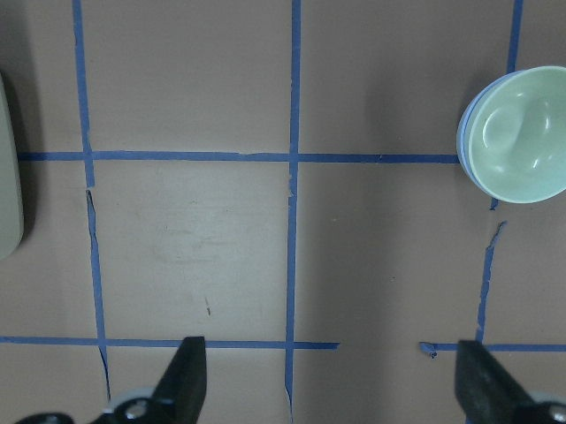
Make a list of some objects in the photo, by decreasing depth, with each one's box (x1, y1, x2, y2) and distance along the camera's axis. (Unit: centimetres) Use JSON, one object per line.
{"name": "pale green plastic container", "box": [0, 77, 24, 260], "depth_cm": 48.8}
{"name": "light green bowl", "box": [465, 66, 566, 203], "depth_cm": 47.0}
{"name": "light blue bowl", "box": [456, 71, 521, 191], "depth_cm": 42.4}

